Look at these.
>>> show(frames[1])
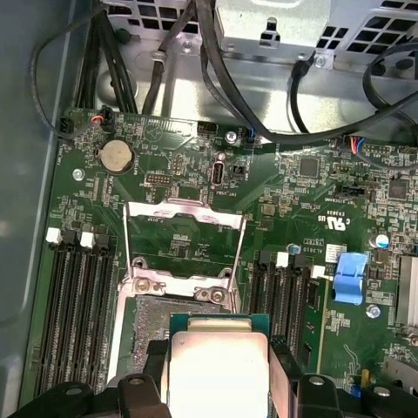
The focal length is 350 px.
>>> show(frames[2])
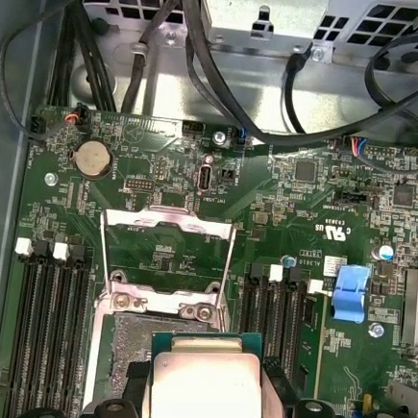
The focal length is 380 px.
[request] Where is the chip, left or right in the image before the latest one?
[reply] right
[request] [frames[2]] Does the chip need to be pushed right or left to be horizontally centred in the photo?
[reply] left
